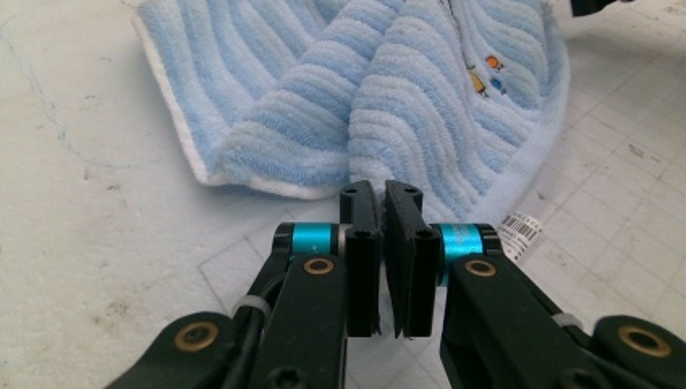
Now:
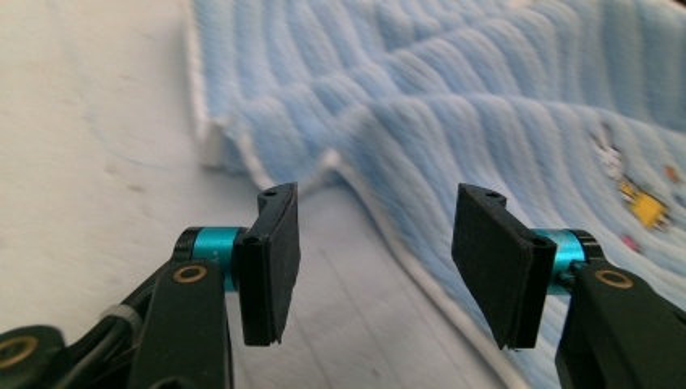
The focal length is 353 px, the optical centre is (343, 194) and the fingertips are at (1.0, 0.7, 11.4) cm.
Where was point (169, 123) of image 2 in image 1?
[135, 129]
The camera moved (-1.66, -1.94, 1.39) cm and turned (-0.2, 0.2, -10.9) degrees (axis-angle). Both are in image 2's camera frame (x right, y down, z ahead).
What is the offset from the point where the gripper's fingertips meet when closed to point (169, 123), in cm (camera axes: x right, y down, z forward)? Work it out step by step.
In image 1: (135, 129)
Lens distortion: small
With the camera's turn undone = (135, 129) rotated by (0.2, -0.2, 10.9) degrees = (149, 89)
Parallax in y = 89 − 123 = -34 px
Pixels from centre = 89 − 194 = -105 px
Depth = (focal length × move down − pixels from centre × move ahead) / parallax = (353 × (-1.94) − (-105) × 1.39) / (-34) = (-684.82 − (-145.95)) / (-34) = -538.87 / (-34) = 15.8 cm
Right of the camera = (x − centre x) × depth / focal length = (169 − 343) × 15.8 / 353 = -7.8 cm
Down from the camera = (y − centre y) × depth / focal length = (123 − 194) × 15.8 / 353 = -3.2 cm
Offset = (right, down, depth) − fingertips = (-7.8, -3.2, 15.8) − (1.0, 0.7, 11.4) = (-8.8, -3.9, 4.4) cm
Between the fingers? no
